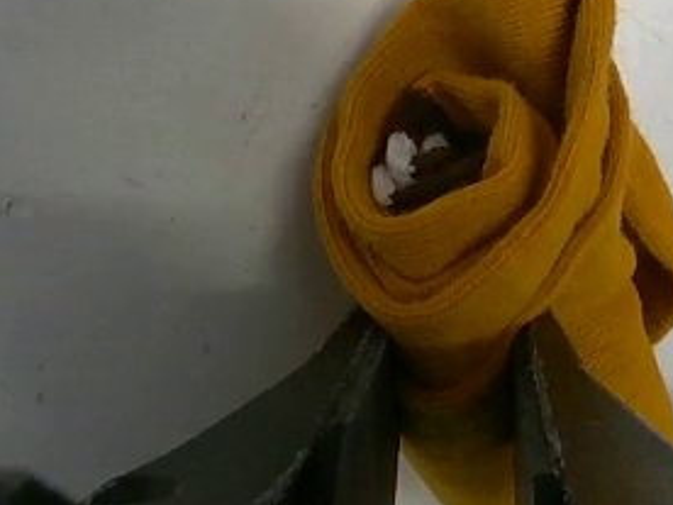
Tell which is farther away: the spot at pixel (240, 193) or the spot at pixel (459, 315).
=> The spot at pixel (240, 193), it's more distant.
From this vantage point, how far off is the spot at pixel (232, 330)?
=> Around 155 mm.
What's the depth of the spot at pixel (442, 162) in this frame?
=> About 145 mm.
depth from camera for the spot at pixel (96, 169)
=> 135 mm or so.
Say the depth of the spot at pixel (247, 189).
=> Around 150 mm.
Quick one: depth of the spot at pixel (118, 18)?
=> The camera is 131 mm from the spot at pixel (118, 18).
